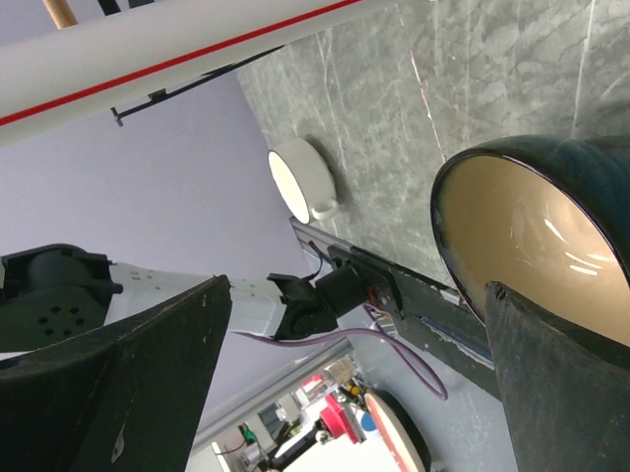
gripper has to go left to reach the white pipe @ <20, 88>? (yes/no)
Yes
